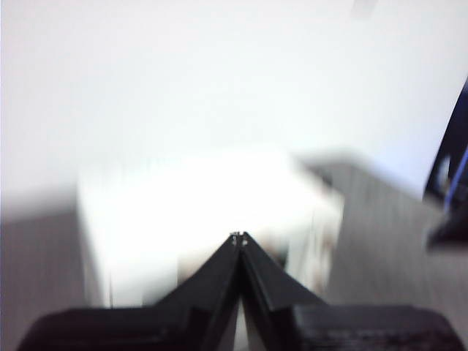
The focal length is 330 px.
Could you tell me how far to the left or right the oven at pixel [213, 220] is from the fingers?
=> 3.5cm left, roughly.
How far must the jaws travel forward to reach the level of the oven at pixel [213, 220]?
=> Estimated 27.9cm.
